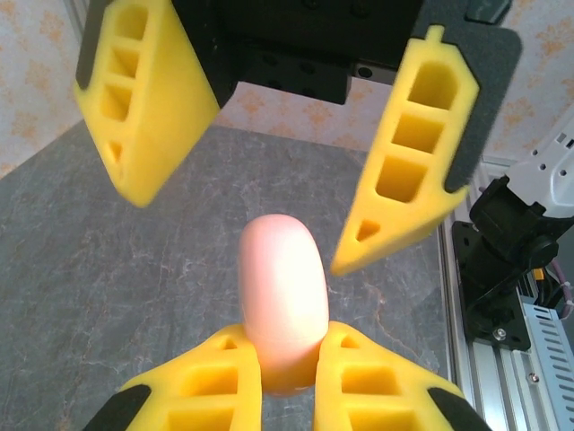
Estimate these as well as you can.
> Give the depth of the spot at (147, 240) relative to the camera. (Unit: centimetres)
49.7 cm
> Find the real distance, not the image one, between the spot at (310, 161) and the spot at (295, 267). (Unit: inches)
23.0 in
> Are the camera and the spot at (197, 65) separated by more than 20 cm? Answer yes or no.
no
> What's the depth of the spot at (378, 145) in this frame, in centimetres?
8.8 cm
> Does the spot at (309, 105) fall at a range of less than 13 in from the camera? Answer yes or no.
no
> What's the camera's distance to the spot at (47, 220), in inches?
20.3 in
